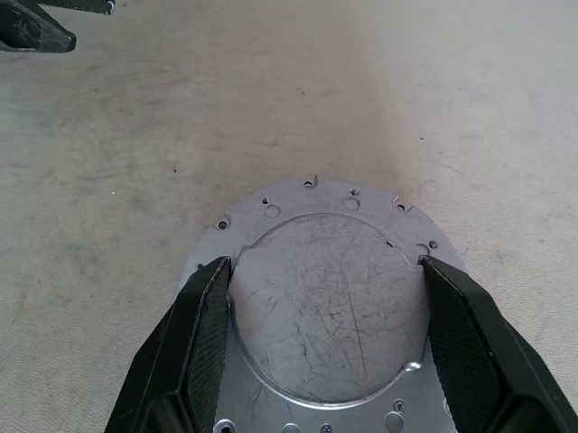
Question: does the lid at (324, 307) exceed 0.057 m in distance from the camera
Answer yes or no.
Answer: Yes

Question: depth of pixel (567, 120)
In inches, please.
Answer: Roughly 7.1 in

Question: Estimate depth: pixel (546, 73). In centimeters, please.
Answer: Roughly 19.5 cm

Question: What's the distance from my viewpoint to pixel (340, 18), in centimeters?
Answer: Roughly 20.8 cm

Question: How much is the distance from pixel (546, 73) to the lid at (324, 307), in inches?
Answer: Roughly 7.8 in

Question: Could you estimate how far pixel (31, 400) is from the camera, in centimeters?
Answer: Roughly 11.1 cm

